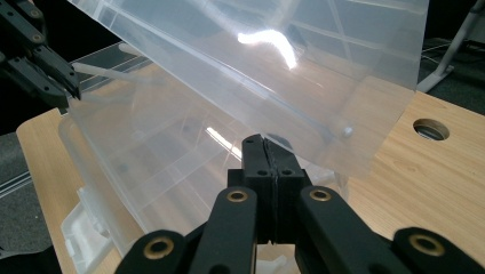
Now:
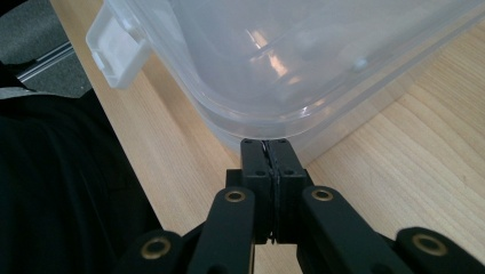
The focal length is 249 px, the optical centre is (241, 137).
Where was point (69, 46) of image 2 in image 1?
[28, 175]
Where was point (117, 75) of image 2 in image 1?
[86, 260]
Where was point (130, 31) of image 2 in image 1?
[101, 232]
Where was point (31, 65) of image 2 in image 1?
out of view
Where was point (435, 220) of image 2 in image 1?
out of view
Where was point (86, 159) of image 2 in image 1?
out of view
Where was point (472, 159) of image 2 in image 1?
out of view
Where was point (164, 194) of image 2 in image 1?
out of view
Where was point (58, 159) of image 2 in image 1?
out of view
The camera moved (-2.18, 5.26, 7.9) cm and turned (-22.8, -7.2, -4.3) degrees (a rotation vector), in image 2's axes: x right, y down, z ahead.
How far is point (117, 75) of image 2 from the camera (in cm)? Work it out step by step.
Same point in image 1: (86, 260)
Lens distortion: small
Without the rotation = (86, 260) rotated by (22.8, 7.2, 4.3) degrees = (134, 140)
Parallax in y = 140 − 75 = 65 px
Pixels from centre = 140 − 137 = 3 px
Depth = (focal length × move down − pixels from centre × move ahead) / parallax = (249 × 5.26 − 3 × 7.9) / 65 = (1309.74 − 23.7) / 65 = 1286.04 / 65 = 19.8 cm
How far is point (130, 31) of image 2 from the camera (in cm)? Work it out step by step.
Same point in image 1: (101, 232)
Lens distortion: small
Without the rotation = (101, 232) rotated by (22.8, 7.2, 4.3) degrees = (144, 118)
Parallax in y = 118 − 31 = 87 px
Pixels from centre = 118 − 137 = -19 px
Depth = (focal length × move down − pixels from centre × move ahead) / parallax = (249 × 5.26 − (-19) × 7.9) / 87 = (1309.74 − (-150.1)) / 87 = 1459.84 / 87 = 16.8 cm
